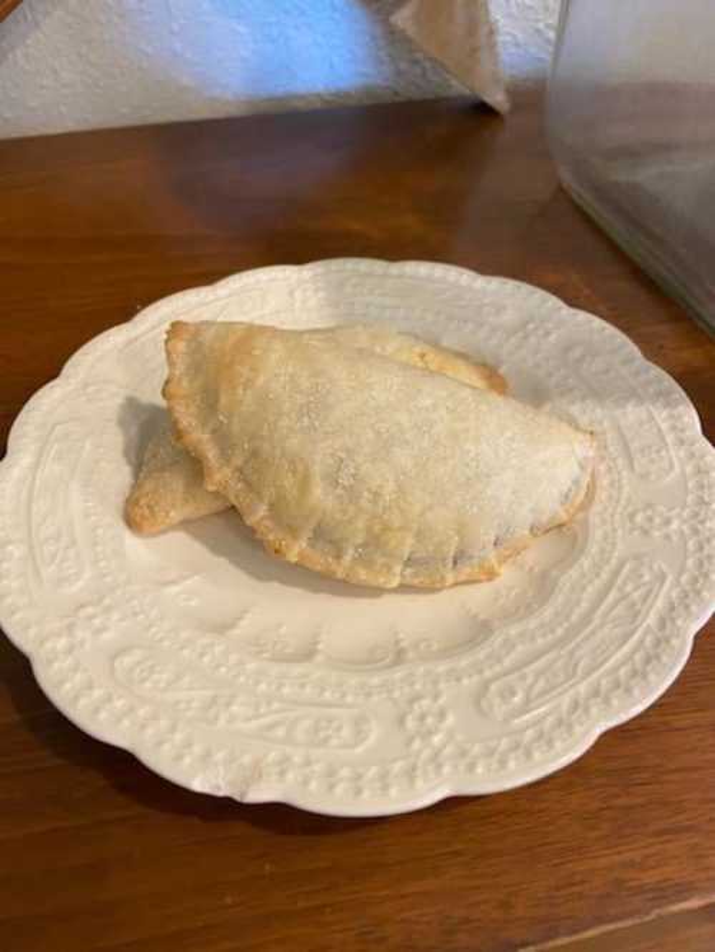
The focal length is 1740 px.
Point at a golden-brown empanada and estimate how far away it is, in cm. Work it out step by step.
Pixel: (371, 455)
Opposite edges: (165, 390), (568, 515)
Size in pixels = √((568 - 165)² + (515 - 390)²) = 422 px
Physical size ≈ 11.7 cm
Depth = focal length × physical size / size in pixels = 1740 × 11.7 / 422 = 48.2 cm
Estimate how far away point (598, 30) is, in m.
0.637
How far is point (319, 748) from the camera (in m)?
0.431
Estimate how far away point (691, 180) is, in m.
0.604
